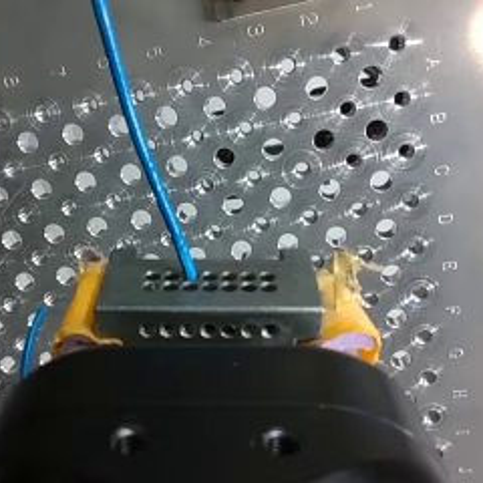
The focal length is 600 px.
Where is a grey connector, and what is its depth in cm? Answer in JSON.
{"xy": [204, 314], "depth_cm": 11.3}
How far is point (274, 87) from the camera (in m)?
0.235
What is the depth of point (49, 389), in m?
0.082
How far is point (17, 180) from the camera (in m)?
0.261
